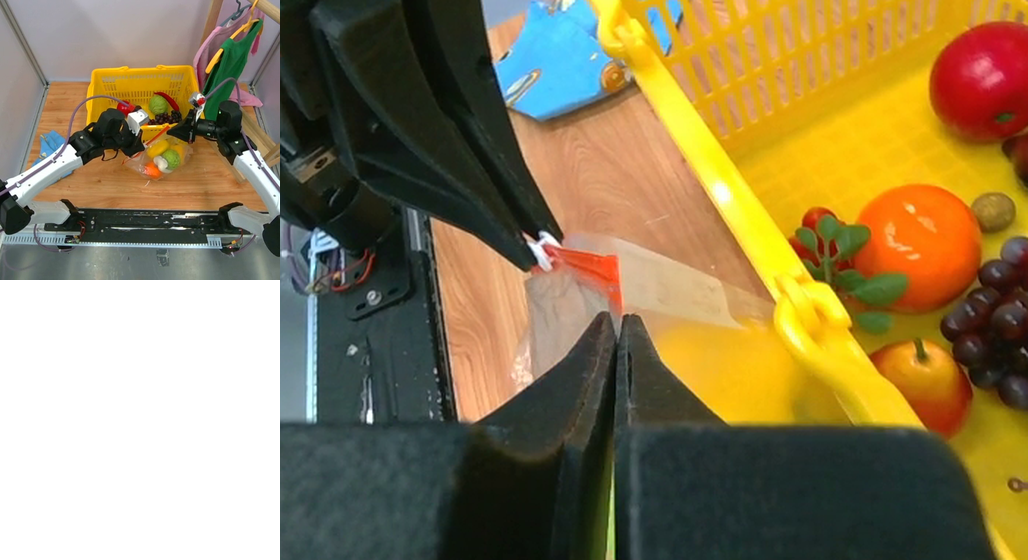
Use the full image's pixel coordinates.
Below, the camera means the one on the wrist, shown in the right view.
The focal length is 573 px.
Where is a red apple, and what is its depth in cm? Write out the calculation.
Position in the image: (993, 79)
Edge pixels: (992, 22), (992, 141)
Size in pixels = 141 − 22 = 119 px
True size ≈ 8.2 cm
Distance from the camera = focal length × true size ÷ size in pixels = 573 × 8.2 ÷ 119 = 39.5 cm
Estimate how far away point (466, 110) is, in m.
0.20
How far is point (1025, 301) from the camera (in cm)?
32.7
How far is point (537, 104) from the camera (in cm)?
59.0
